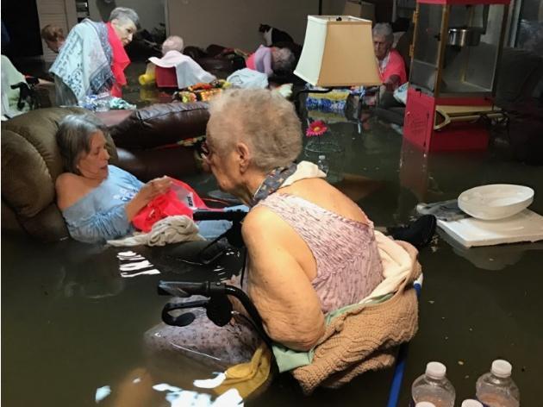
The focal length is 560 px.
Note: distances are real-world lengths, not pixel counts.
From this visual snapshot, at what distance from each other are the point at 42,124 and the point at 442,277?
1777mm

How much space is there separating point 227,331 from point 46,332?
0.70 m

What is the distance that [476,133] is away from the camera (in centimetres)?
383

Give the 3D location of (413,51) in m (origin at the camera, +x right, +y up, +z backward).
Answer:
(0.99, 1.06, -3.90)

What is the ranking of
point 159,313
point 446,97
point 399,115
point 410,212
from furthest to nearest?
point 399,115 → point 446,97 → point 410,212 → point 159,313

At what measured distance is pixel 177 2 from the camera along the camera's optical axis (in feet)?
23.2

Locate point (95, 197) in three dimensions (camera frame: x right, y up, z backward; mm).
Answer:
(-740, 27, -2338)

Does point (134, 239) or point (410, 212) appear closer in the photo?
point (134, 239)

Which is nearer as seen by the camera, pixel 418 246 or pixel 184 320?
pixel 184 320

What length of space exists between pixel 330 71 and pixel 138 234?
1.20 m

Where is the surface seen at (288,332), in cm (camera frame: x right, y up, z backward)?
(4, -31, -134)

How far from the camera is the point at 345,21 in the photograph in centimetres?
268

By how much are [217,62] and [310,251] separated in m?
5.28

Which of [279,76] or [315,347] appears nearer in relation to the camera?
[315,347]

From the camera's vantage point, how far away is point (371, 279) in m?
1.54

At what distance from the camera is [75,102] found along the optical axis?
3857 millimetres

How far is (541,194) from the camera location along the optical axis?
10.2ft

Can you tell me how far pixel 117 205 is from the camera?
7.80 ft

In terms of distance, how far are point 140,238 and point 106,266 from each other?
0.61ft

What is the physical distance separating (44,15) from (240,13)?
8.20 feet

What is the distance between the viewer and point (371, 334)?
4.66ft

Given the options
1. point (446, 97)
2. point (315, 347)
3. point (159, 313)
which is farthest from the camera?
point (446, 97)

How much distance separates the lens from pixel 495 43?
3.69 meters
